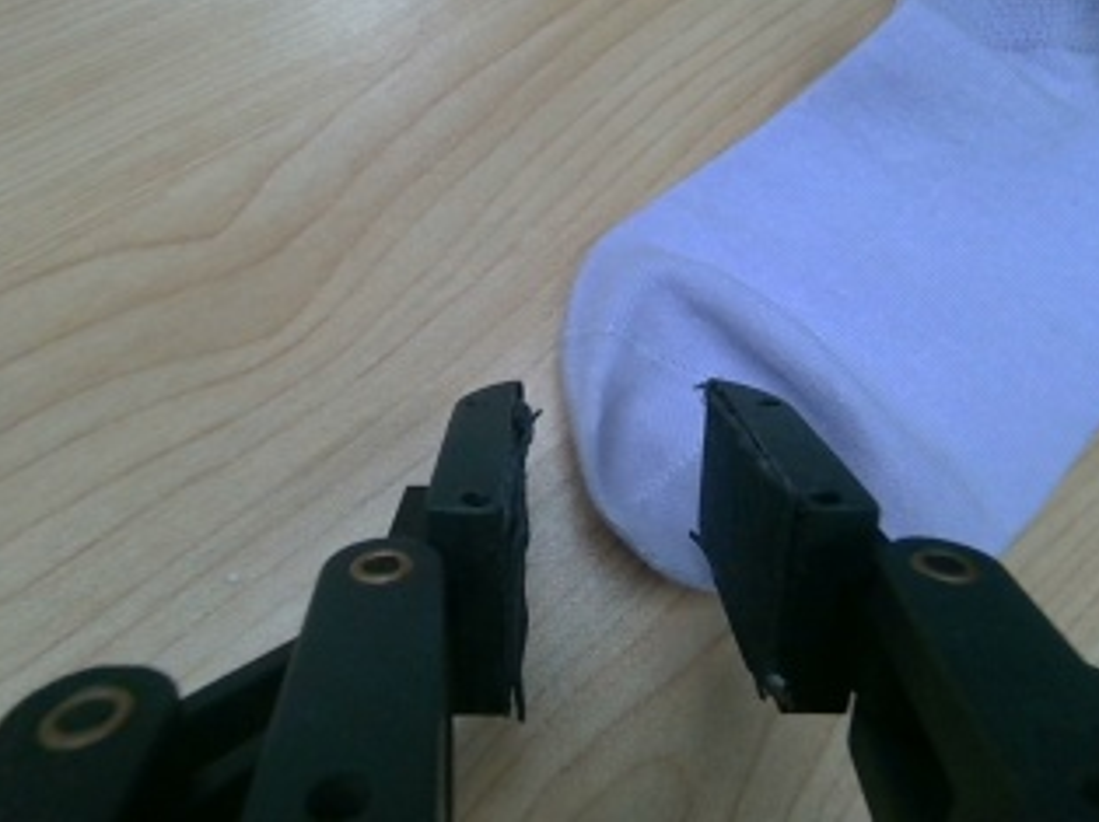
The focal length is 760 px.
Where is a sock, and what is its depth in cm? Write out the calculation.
Pixel: (939, 257)
Opposite edges: (784, 110), (1073, 456)
Size in the image = sqrt((1073 - 784)^2 + (456 - 110)^2) = 451 px
Actual size: about 8.5 cm
Distance from the camera = focal length * actual size / size in the image = 760 * 8.5 / 451 = 14.3 cm
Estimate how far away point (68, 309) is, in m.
0.130
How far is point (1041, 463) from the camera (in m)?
0.124
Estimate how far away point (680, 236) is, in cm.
14.0
